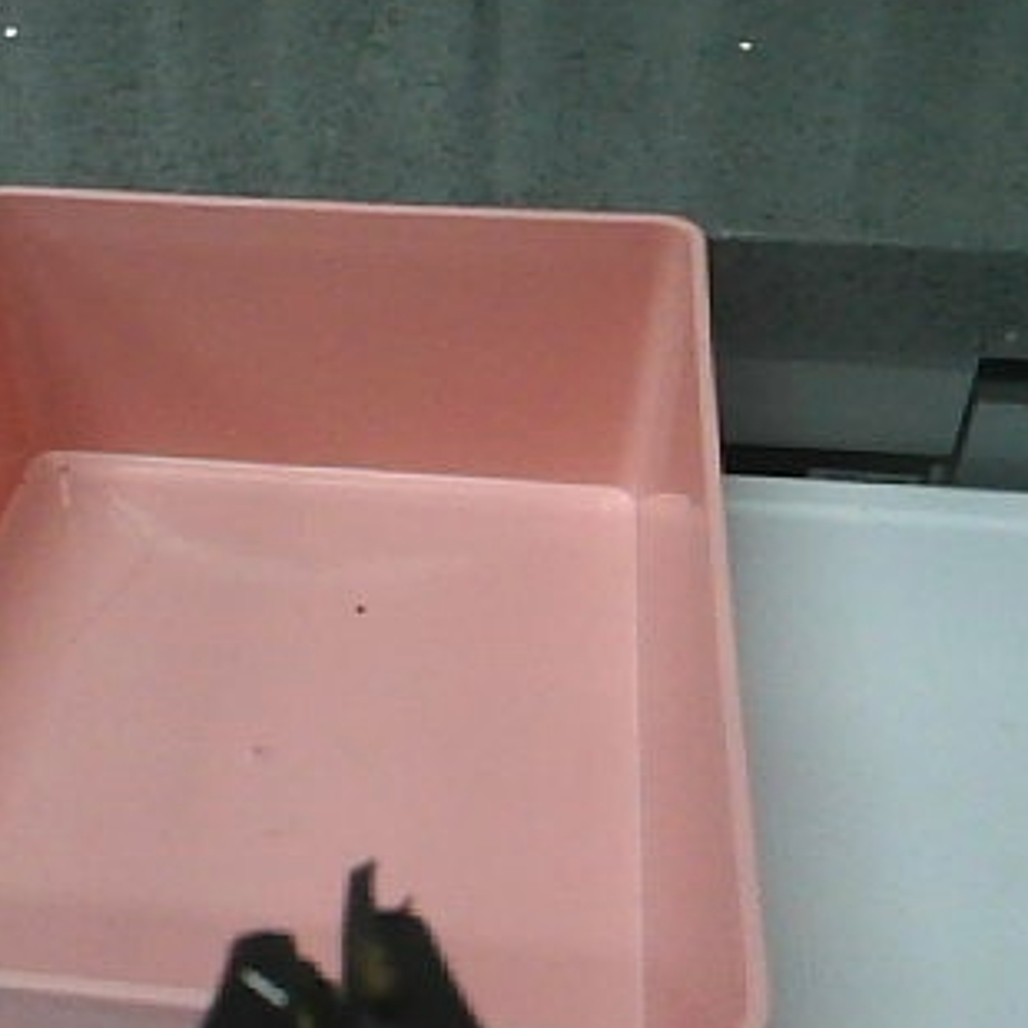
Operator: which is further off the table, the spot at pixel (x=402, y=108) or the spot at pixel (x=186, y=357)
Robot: It's the spot at pixel (x=402, y=108).
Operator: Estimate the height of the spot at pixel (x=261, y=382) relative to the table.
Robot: It's 1.5 inches up.
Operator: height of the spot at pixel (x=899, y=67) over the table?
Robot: It's 3.7 inches up.
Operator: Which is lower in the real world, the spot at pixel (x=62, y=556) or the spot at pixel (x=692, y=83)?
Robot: The spot at pixel (x=62, y=556) is lower.
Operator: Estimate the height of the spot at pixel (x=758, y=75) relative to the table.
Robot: Its height is 3.7 inches.
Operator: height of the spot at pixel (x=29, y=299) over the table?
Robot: Its height is 2.6 inches.
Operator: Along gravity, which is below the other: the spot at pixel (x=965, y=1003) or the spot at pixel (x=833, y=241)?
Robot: The spot at pixel (x=965, y=1003) is lower.
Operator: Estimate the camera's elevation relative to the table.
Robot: It's 13.6 inches up.
